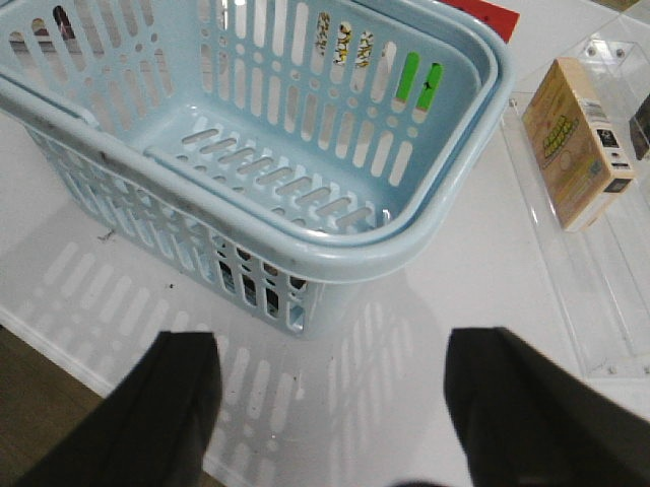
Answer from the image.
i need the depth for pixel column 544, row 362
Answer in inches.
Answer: 3.7in.
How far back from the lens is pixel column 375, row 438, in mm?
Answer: 361mm.
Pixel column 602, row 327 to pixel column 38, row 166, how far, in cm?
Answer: 51.9cm.
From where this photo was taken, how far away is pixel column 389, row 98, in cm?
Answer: 39.3cm.
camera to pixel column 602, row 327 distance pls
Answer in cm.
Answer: 43.2cm.
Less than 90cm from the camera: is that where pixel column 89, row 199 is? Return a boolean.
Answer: True
